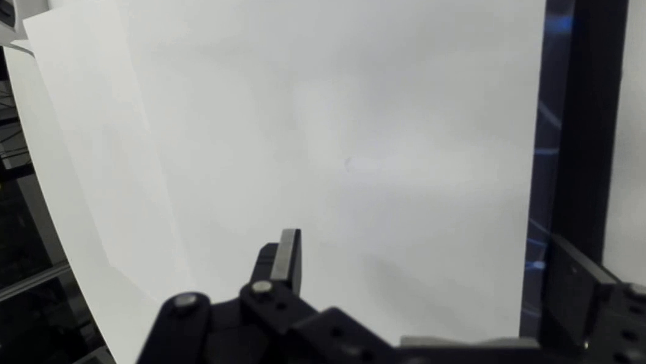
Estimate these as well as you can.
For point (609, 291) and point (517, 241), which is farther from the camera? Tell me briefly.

Point (517, 241) is the farther one.

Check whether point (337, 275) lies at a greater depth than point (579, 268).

Yes.

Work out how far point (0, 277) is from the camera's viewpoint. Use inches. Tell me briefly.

I'd say 148.0 in.

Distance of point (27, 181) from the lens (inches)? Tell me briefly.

I'd estimate 151.7 in.

